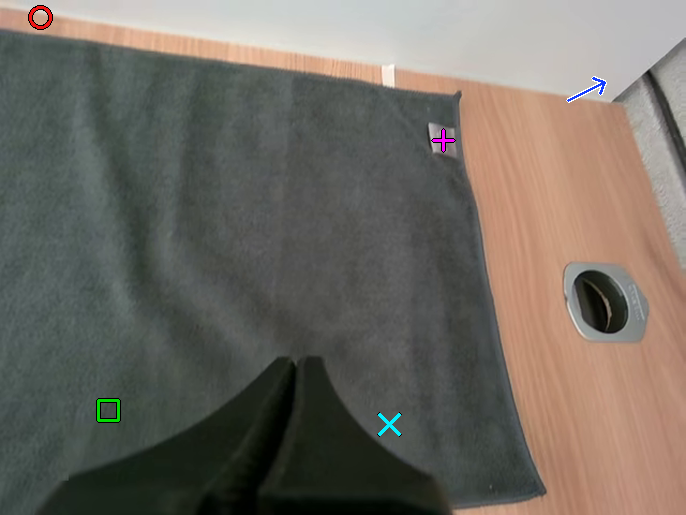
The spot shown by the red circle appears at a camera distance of thirteen inches.
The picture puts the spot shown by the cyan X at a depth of eleven inches.
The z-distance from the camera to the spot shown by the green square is ten inches.
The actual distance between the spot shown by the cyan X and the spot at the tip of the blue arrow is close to sixteen inches.
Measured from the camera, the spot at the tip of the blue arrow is seventeen inches away.
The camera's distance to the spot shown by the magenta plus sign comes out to fifteen inches.
